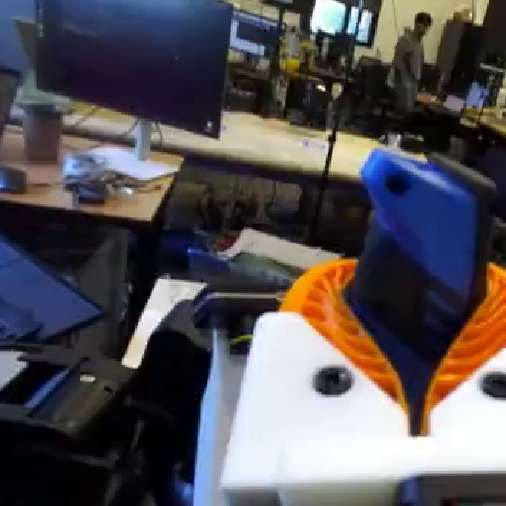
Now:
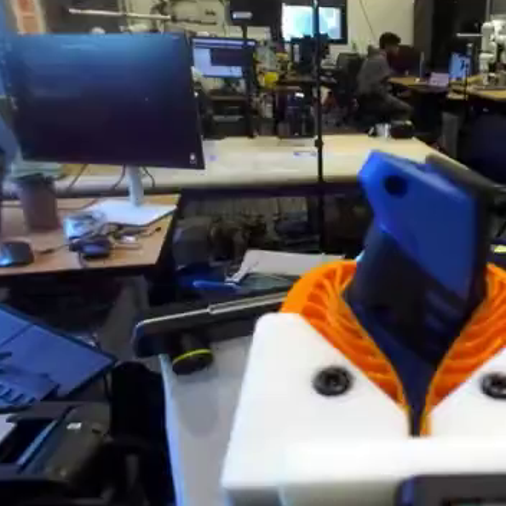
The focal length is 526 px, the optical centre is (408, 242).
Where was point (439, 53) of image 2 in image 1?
[459, 78]
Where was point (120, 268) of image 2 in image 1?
[112, 217]
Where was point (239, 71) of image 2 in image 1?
[262, 50]
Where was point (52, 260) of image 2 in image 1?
[45, 195]
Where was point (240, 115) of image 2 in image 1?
[254, 93]
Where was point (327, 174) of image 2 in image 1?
[332, 170]
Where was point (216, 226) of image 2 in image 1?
[208, 195]
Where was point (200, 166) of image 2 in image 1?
[215, 135]
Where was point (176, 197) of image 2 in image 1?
[179, 160]
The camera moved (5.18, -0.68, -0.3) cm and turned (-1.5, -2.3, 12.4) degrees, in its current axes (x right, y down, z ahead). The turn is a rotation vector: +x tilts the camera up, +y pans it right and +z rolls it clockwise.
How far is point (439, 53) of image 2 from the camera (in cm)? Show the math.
In image 1: (459, 78)
Lens distortion: small
Corrected for the turn = (459, 78) rotated by (1.5, 2.3, -12.4) degrees = (442, 53)
Shift in x = 442 - 439 = 3 px, too small to triangulate
Depth by eye: about 631.7 cm
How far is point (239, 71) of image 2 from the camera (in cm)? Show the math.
In image 1: (262, 50)
Lens distortion: small
Corrected for the turn = (262, 50) rotated by (1.5, 2.3, -12.4) degrees = (244, 70)
Shift in x = 244 - 239 = 5 px, too small to triangulate
Depth by eye: about 478.6 cm
